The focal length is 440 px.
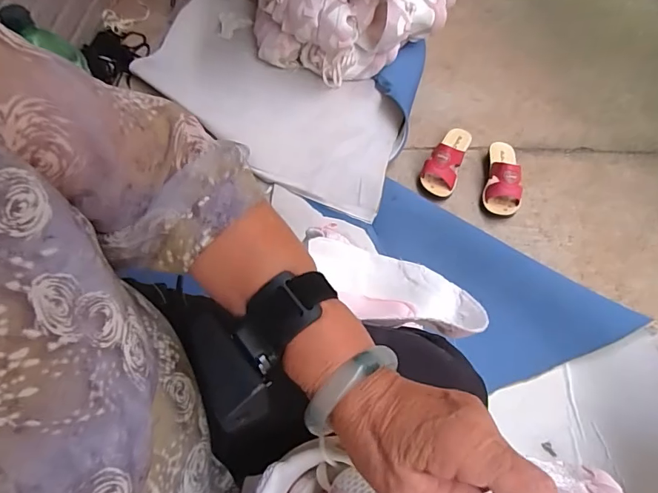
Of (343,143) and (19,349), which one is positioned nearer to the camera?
(19,349)

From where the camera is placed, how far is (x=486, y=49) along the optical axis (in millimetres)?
1375

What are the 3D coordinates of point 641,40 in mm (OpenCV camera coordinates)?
(1037, -685, 1450)

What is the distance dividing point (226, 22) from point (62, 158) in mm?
1292

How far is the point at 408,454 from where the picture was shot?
213 mm

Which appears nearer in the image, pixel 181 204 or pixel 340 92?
pixel 181 204

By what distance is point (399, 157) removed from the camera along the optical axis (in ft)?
3.598

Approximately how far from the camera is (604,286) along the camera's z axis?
3.092 feet

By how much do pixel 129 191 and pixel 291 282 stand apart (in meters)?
0.108

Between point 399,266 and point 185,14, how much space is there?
1.196m

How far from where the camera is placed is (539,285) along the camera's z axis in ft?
2.807

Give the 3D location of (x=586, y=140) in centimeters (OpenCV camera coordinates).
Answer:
(68.9, -28.4, 116.9)

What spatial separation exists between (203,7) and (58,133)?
1339 mm

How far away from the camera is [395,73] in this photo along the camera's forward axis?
3.939 feet

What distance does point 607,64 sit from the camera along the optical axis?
1.355m

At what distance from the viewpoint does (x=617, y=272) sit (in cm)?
96.0

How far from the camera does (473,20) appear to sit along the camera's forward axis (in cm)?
145.5

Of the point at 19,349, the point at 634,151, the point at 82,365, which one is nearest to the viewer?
the point at 19,349

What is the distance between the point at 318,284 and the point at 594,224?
0.985m

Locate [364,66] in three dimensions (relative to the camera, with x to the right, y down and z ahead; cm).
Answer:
(9.7, -48.7, 118.0)

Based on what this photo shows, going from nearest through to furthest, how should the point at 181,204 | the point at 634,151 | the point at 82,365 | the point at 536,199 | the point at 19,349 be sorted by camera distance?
the point at 19,349 < the point at 82,365 < the point at 181,204 < the point at 536,199 < the point at 634,151

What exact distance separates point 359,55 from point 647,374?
974 millimetres

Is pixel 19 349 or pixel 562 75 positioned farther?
pixel 562 75
